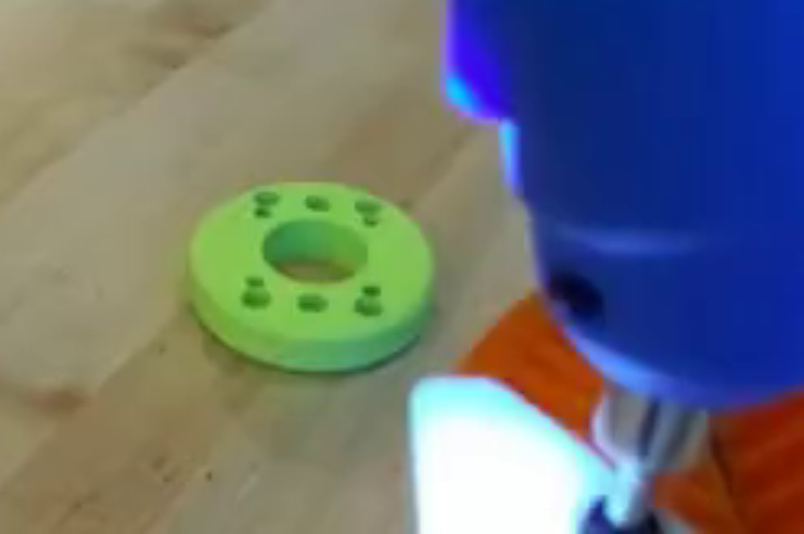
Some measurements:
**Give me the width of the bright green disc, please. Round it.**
0.08 meters.

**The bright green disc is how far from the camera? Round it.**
0.44 meters.

